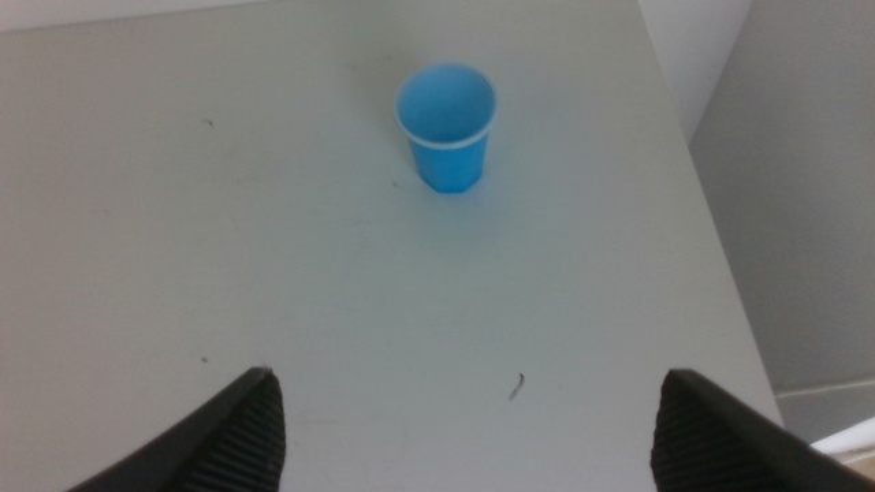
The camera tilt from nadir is 28 degrees.
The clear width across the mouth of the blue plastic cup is 2.5 inches.
